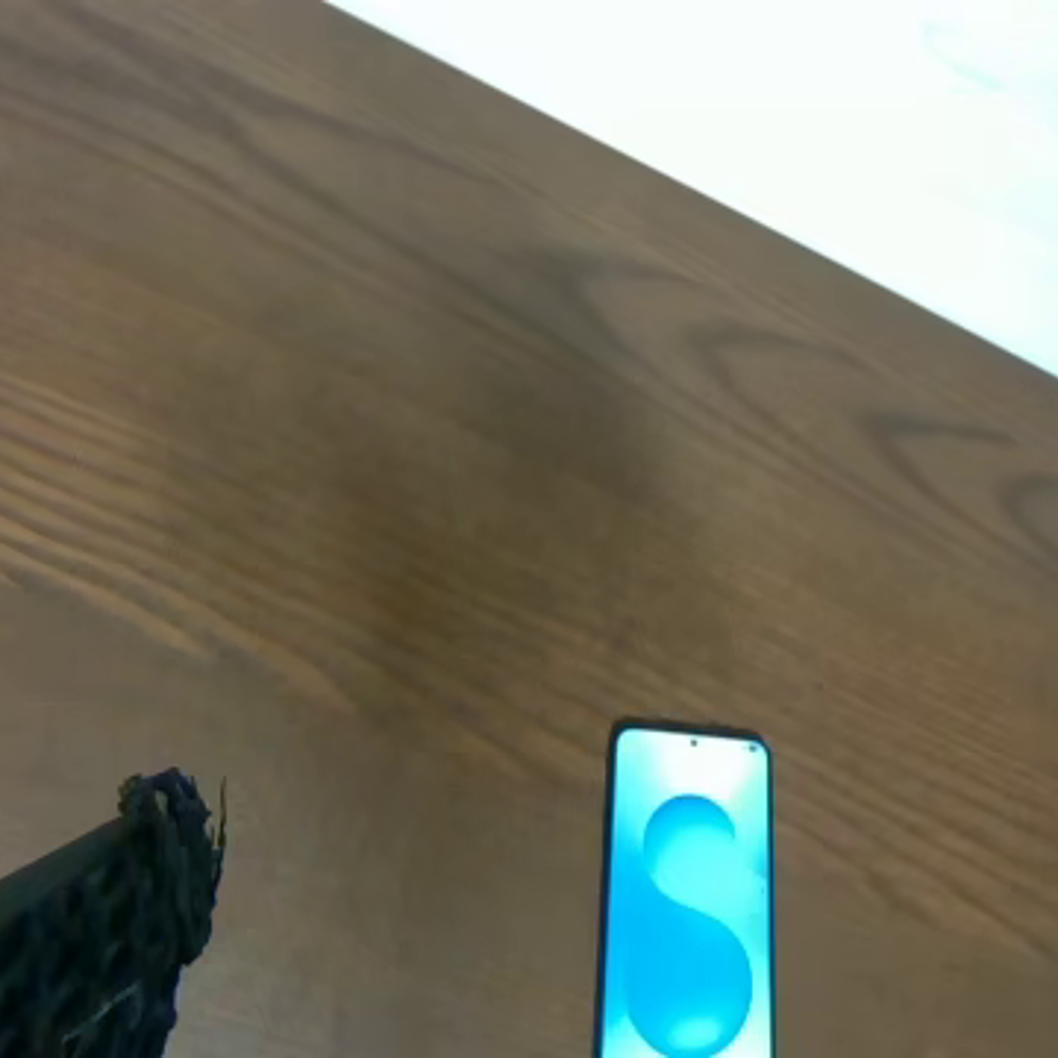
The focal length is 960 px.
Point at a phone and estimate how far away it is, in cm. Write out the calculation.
Location: (683, 950)
Opposite edges: (603, 889), (771, 889)
Size in pixels = 771 - 603 = 168 px
Real size ≈ 7.4 cm
Depth = focal length · real size / size in pixels = 960 · 7.4 / 168 = 42.3 cm
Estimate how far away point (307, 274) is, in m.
0.454
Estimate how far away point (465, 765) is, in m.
0.394
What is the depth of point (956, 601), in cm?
51.7
